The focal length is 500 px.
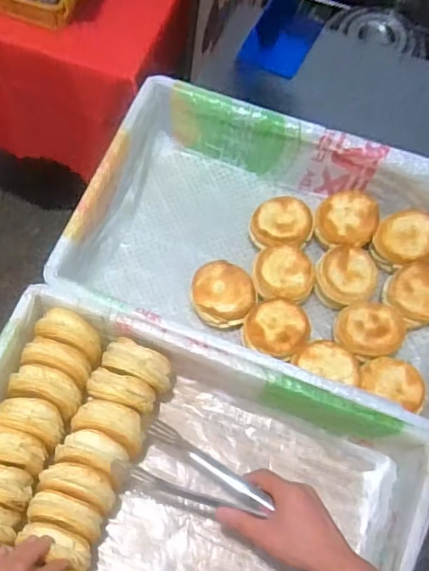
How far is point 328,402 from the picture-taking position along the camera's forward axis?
0.68m

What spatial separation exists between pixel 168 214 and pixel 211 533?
0.55m

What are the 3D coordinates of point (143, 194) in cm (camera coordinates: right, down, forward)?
(-13.0, -14.7, 95.3)

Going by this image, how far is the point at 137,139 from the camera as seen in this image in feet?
2.93

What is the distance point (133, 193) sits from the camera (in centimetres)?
91.7

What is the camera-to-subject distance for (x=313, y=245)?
0.95 m

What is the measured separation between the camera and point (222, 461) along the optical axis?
2.342 ft

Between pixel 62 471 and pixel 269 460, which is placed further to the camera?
pixel 269 460

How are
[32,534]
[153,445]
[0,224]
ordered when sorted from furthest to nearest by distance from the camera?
[0,224] → [153,445] → [32,534]

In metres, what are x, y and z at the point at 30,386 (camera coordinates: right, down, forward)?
(-0.251, 0.137, 0.648)

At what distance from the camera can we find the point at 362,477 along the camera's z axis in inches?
28.51

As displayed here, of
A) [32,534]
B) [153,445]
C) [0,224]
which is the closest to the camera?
[32,534]

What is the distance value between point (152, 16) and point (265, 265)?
0.80 meters

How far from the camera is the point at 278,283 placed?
33.36 inches

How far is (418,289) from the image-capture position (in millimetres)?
860

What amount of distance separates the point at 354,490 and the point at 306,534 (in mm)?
208

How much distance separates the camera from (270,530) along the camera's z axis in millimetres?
543

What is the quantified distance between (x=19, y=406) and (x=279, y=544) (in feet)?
1.25

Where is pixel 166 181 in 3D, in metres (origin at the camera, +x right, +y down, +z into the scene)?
(-0.092, -0.171, 0.974)

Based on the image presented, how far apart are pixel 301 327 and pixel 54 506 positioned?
449mm

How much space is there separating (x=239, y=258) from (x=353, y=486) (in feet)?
1.34

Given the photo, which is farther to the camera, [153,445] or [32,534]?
[153,445]
